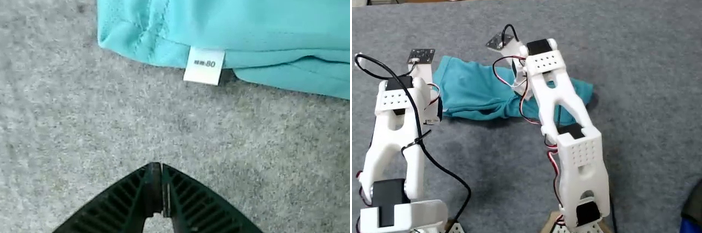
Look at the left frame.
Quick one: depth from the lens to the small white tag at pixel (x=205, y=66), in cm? 13.8cm
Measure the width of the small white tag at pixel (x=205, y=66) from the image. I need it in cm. 1.4cm
